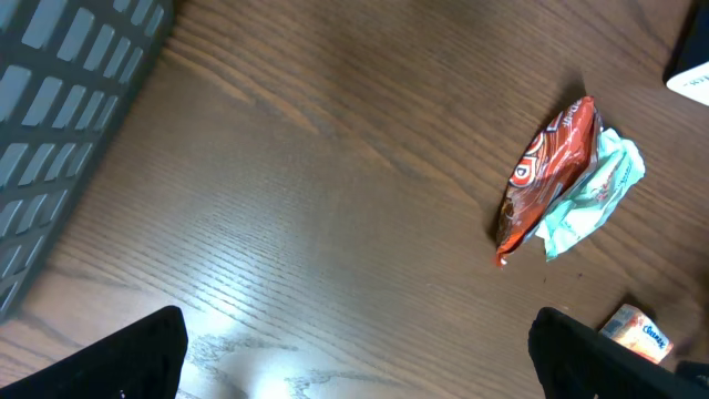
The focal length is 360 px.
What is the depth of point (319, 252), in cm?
32.0
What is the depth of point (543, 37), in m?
0.33
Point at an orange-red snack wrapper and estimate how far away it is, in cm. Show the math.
Pixel: (557, 162)
Edges: (520, 158), (560, 195)
Apparent size = √((560 − 520)² + (195 − 158)²) = 54 px
Real size ≈ 4.8 cm
Depth = focal length × real size ÷ apparent size = 360 × 4.8 ÷ 54 = 32.0 cm
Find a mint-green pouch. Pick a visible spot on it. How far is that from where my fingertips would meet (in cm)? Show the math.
Where the fingertips would meet: pixel (353, 327), depth ≈ 9.5 cm
Mint-green pouch: pixel (577, 214), depth ≈ 30.2 cm
Ahead = object depth − fingertip depth = 30.2 − 9.5 = 20.7 cm
Right of the fingertips ≈ 18.7 cm
Down from the fingertips ≈ -2.2 cm
Straight-line distance = √(ahead² + right² + down²) = √(20.7² + 18.7² + (-2.2)²) = 28.0 cm
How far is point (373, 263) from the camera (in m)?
0.33
